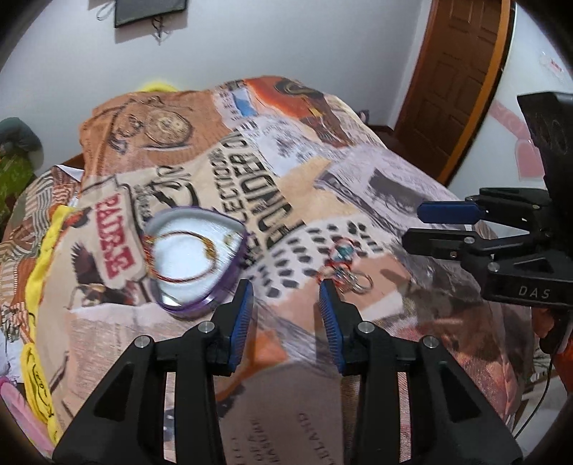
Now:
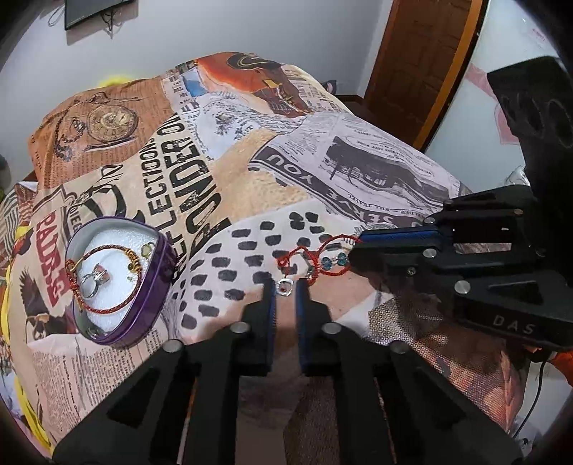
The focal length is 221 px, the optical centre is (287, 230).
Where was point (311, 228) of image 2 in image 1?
[361, 235]
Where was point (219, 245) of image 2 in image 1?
[297, 238]
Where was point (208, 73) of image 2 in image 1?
[257, 94]
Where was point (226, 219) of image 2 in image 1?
[301, 221]
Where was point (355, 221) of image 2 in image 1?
[391, 235]
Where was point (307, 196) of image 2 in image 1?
[358, 212]
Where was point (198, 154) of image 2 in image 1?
[264, 169]
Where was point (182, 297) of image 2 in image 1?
[264, 276]
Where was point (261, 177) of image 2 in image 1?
[326, 195]
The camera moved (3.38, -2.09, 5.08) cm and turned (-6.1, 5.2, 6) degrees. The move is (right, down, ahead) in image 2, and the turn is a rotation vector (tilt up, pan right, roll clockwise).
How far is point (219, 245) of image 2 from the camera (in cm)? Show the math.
In image 1: (297, 238)
Lens distortion: small
Without the rotation = (297, 238) rotated by (6.1, -5.2, -6) degrees = (276, 214)
Shift in x = 276 - 219 = 57 px
Pixels from centre = 276 - 287 = -11 px
Depth = (focal length × move right - pixels from centre × move ahead) / shift = (221 × 3.38 - (-11) × 5.08) / 57 = (746.98 - (-55.88)) / 57 = 802.86 / 57 = 14.1 cm
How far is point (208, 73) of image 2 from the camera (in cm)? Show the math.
In image 1: (257, 94)
Lens distortion: too large to triangulate
Depth ≈ 49.1 cm
